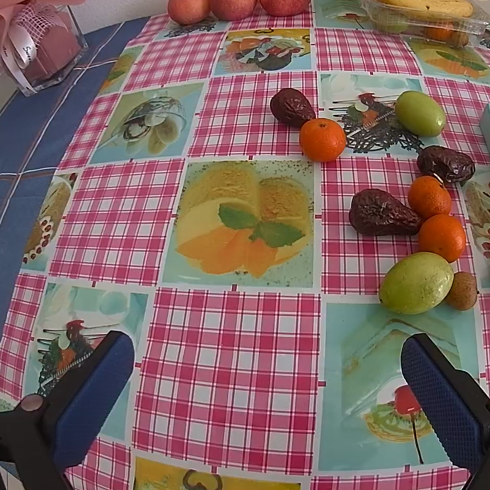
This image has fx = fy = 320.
The segment joining the green fruit located at x=418, y=282 and the dark brown wrinkled fruit located at x=375, y=211 has a length of 6 cm.
The estimated width of the dark brown wrinkled fruit located at x=375, y=211 is 3 cm.
The dark brown wrinkled fruit located at x=375, y=211 has a depth from the camera of 21 cm.
